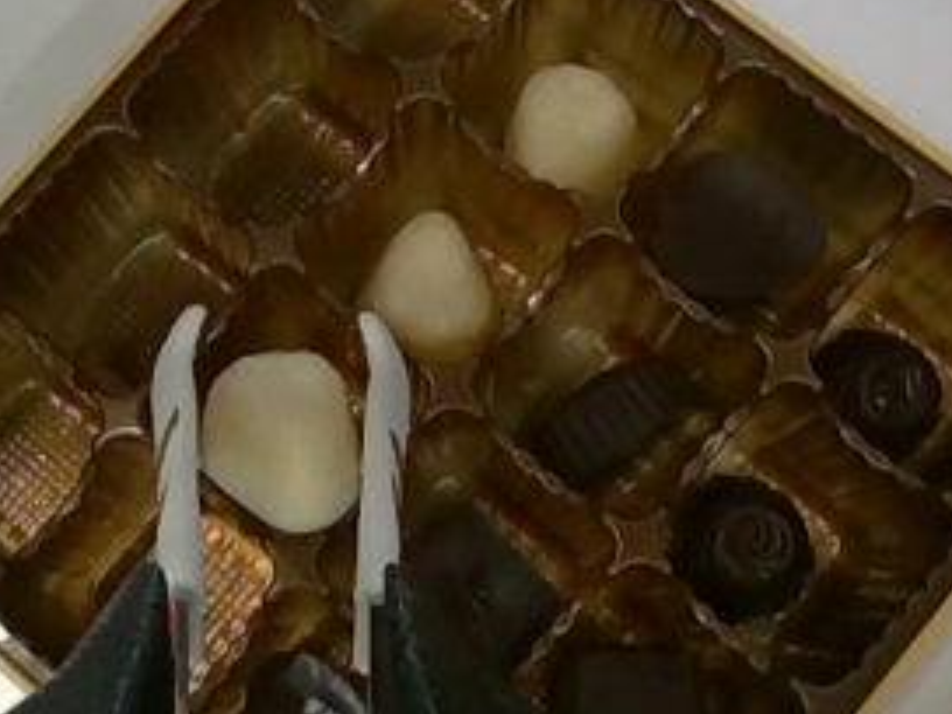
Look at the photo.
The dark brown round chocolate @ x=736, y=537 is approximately 25 mm in width.
